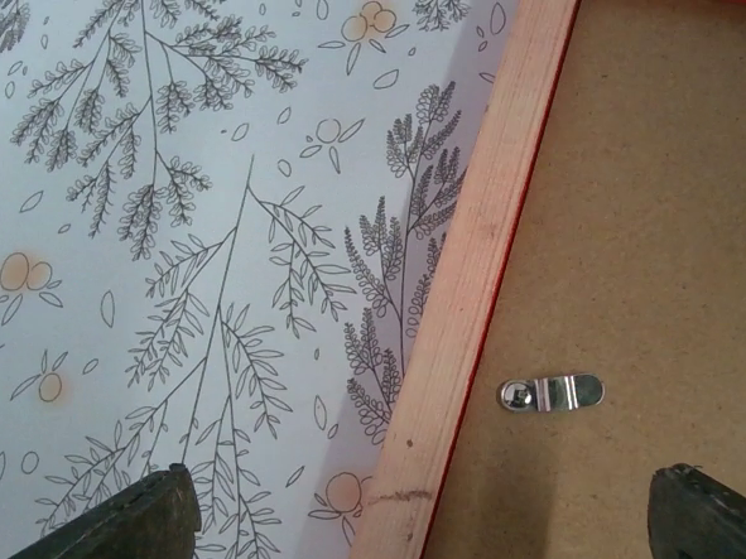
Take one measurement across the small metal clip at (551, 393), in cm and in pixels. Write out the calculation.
True size ≈ 2.4 cm
Edges: (500, 399), (603, 389)
Size in pixels = √((603 − 500)² + (399 − 389)²) = 103 px
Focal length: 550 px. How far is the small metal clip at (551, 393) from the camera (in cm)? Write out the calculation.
Distance = focal length × true size / size in pixels = 550 × 2.4 / 103 = 12.8 cm
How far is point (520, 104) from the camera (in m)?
0.14
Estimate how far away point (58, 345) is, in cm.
16.8
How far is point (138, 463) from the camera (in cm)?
15.5
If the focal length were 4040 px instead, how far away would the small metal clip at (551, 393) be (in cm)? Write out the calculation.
Distance = focal length × true size / size in pixels = 4040 × 2.4 / 103 = 94.1 cm
